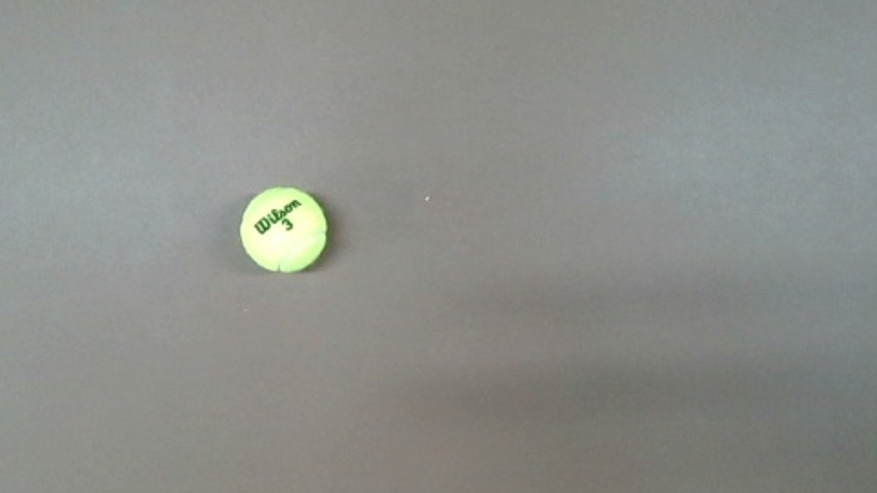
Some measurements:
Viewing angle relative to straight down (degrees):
6°
